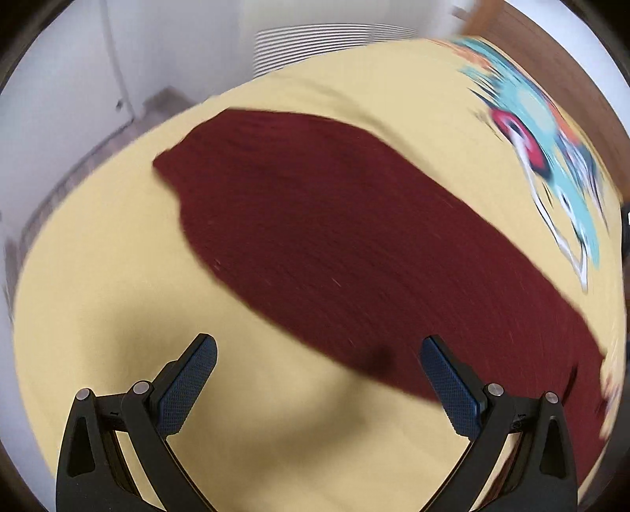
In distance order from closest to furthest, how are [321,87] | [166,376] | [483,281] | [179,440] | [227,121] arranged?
[166,376]
[179,440]
[483,281]
[227,121]
[321,87]

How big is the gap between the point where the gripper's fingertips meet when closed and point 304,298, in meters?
0.027

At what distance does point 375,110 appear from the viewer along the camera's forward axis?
23.9 centimetres

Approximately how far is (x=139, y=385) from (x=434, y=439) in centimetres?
19.2

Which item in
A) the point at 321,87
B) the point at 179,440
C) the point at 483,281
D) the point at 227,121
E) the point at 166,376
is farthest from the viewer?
the point at 321,87

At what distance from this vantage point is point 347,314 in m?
0.151

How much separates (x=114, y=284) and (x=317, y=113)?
25.2 cm

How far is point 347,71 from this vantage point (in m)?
0.271

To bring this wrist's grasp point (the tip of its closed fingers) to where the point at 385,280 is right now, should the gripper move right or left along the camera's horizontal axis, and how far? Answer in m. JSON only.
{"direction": "right", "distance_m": 0.045}

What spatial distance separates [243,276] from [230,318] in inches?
1.13

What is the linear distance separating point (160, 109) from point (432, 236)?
0.879 meters

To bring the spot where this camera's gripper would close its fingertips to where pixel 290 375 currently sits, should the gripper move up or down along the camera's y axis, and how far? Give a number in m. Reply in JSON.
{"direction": "down", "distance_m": 0.032}

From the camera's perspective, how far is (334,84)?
9.82 inches

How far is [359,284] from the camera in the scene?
6.17 inches

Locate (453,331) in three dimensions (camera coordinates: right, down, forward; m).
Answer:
(0.098, 0.047, 0.153)

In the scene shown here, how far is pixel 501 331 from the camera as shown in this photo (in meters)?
0.157

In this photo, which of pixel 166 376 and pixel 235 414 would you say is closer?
pixel 166 376

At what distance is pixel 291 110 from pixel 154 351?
25.4 centimetres

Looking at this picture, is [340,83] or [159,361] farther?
[340,83]

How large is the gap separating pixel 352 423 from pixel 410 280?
0.345ft

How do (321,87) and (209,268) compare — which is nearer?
(209,268)

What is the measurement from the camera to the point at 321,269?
0.515 feet

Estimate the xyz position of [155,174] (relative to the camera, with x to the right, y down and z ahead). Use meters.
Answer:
(-0.160, -0.090, 0.186)

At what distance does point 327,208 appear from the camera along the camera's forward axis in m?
0.172

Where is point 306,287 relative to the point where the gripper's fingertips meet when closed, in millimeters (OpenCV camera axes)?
(-7, -21, 22)

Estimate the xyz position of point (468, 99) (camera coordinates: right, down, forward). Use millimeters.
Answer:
(299, -334, 327)

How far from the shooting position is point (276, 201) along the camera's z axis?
0.558 ft
